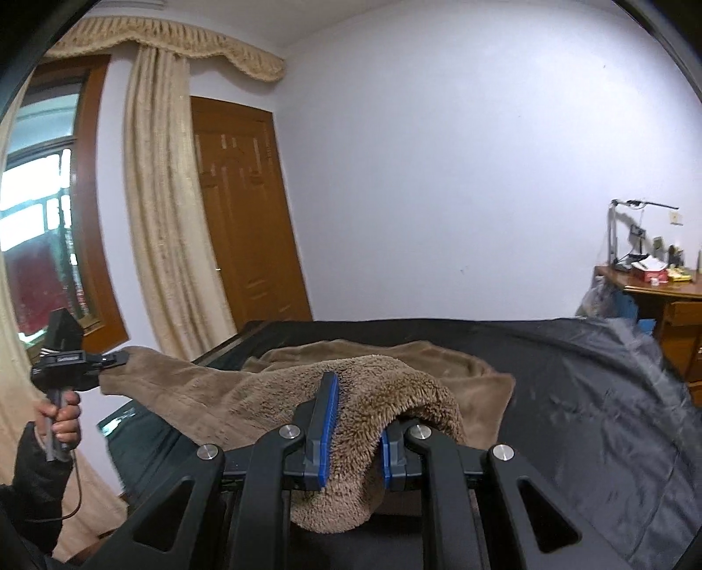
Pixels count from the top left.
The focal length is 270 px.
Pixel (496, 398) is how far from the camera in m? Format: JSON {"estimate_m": 0.33}
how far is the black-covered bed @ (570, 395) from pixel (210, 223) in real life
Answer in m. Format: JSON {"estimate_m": 1.74}
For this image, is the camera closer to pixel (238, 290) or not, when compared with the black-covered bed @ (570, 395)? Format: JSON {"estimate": false}
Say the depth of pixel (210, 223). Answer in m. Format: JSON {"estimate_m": 1.38}
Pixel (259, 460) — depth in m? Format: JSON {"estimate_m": 0.06}
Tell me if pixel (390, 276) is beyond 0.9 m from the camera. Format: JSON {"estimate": true}
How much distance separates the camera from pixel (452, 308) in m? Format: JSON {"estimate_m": 1.71}
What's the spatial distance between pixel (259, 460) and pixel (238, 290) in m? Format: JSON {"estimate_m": 1.71}
